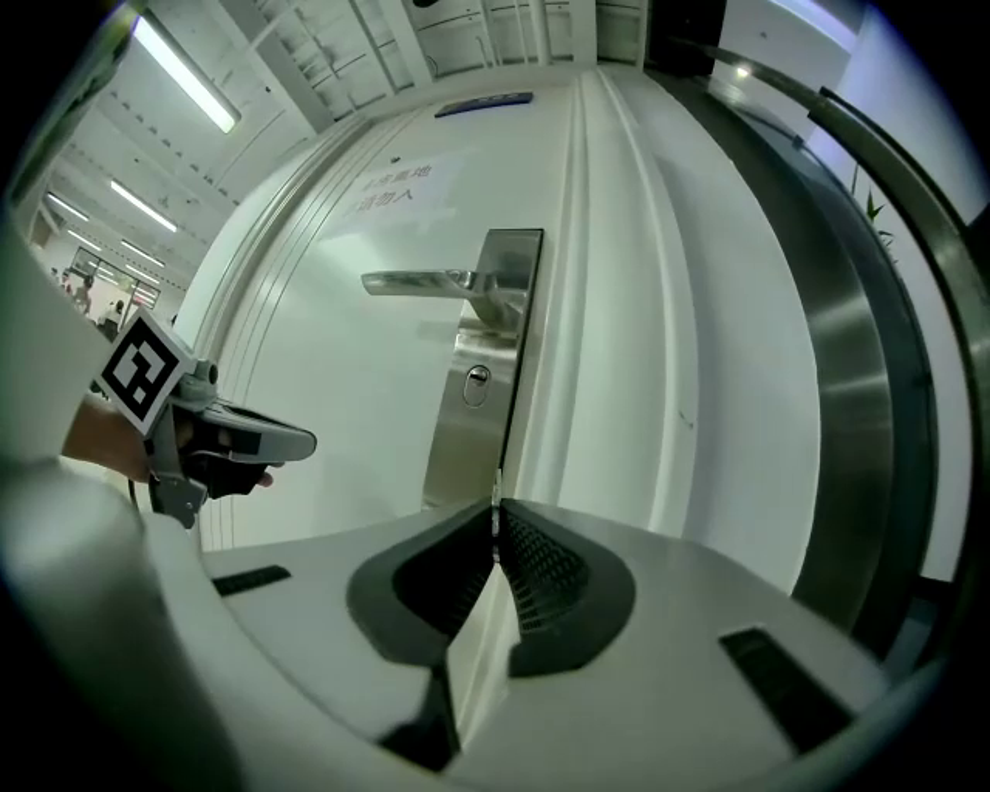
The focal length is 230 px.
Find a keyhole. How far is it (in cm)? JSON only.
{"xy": [477, 379], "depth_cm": 22.3}
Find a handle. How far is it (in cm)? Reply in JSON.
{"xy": [426, 283], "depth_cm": 18.8}
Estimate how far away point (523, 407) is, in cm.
21.0
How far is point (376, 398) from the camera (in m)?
0.252
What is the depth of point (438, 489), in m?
0.209
